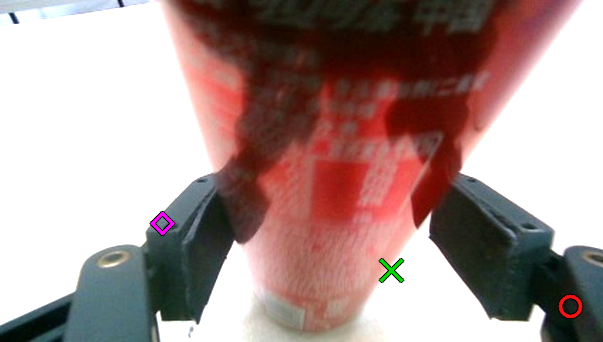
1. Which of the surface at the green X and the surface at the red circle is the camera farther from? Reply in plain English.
The surface at the green X is deeper.
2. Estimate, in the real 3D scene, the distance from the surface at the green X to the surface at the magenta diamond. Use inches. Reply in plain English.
approx 4.6 inches
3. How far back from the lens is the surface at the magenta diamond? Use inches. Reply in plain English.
That's 2.7 inches.
